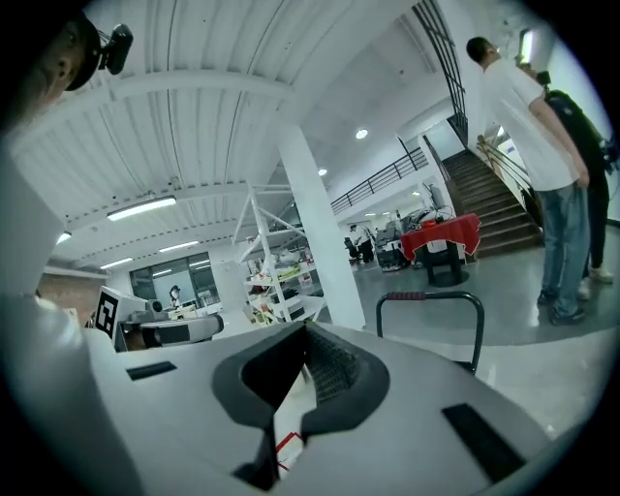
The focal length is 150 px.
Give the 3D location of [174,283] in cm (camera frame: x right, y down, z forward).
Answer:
(-491.1, 122.7, 427.5)

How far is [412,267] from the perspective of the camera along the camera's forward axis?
2.558 m

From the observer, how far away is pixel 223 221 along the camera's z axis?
3969 millimetres

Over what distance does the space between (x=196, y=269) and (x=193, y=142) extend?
190.08 inches

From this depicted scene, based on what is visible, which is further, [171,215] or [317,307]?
[171,215]

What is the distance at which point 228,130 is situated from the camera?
4.463 feet

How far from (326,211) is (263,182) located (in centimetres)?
164.8

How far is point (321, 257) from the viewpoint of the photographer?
1.331 m

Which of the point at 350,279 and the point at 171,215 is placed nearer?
the point at 350,279

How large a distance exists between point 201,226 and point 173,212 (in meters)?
1.173

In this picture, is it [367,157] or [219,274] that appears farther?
[367,157]

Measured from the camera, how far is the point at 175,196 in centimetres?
191.0

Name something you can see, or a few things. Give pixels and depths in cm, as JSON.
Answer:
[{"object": "cart handle", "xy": [430, 296], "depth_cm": 48.8}]

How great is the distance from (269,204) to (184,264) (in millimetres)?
5188

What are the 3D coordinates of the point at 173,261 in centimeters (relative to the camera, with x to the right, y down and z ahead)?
(-498.5, 40.2, 435.8)

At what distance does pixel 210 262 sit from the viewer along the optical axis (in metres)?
4.868

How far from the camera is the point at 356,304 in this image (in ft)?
4.369

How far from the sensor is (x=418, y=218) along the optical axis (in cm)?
161.0
